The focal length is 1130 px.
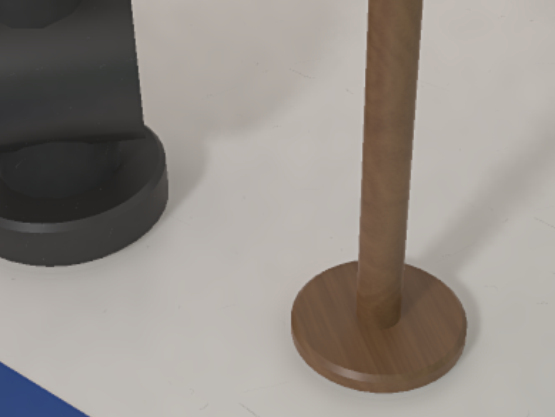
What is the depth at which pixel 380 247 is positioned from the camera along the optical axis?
0.600 meters

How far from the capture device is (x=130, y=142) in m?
0.747

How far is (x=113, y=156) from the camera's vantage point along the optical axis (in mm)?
715

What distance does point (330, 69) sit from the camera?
0.880 m

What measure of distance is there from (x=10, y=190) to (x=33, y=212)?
2.9cm

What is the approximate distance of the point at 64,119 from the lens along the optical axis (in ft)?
2.143

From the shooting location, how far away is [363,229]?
0.601 meters

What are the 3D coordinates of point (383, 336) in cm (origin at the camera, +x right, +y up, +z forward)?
(5.9, -7.1, 63.3)

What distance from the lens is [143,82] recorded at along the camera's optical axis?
870mm

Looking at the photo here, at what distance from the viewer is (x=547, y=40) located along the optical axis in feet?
2.981

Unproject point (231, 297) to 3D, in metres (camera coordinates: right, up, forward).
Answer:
(-0.028, -0.054, 0.679)

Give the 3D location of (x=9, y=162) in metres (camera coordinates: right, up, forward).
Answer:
(-0.167, 0.029, 0.693)

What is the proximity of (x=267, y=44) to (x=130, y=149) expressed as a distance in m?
0.214

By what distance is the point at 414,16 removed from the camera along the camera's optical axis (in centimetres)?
51.6
